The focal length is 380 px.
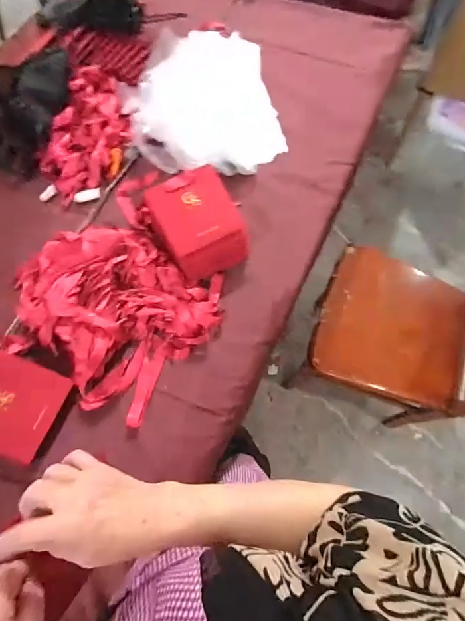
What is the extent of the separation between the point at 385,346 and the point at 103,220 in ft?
2.602

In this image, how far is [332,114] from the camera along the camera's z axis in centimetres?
93.5

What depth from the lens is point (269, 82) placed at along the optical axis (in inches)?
40.54

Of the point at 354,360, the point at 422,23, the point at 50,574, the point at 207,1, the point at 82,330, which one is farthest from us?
the point at 422,23

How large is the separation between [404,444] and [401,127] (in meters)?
1.619

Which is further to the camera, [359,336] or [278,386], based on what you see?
[278,386]

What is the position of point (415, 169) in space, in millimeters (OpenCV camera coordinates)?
(927, -715, 1929)

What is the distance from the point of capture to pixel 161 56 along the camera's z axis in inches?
33.54

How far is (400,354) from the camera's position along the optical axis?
1.047 meters

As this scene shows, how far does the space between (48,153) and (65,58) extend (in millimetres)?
256

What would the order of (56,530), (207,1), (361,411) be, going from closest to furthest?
(56,530)
(207,1)
(361,411)

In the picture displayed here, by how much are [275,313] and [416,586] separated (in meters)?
0.553

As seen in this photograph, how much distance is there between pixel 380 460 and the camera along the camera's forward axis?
1.365 metres

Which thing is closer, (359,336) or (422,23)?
(359,336)

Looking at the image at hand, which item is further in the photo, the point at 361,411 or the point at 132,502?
the point at 361,411

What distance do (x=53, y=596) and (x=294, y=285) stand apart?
0.589 metres

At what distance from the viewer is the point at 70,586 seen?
411 mm

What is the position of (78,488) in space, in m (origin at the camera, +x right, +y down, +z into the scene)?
(-0.138, 0.159, 0.341)

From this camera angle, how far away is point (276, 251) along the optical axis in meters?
0.751

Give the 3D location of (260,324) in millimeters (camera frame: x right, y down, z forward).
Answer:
(55, 28, 735)

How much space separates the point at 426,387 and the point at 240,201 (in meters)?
0.706

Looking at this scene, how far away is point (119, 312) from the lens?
676mm

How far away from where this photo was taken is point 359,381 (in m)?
1.053
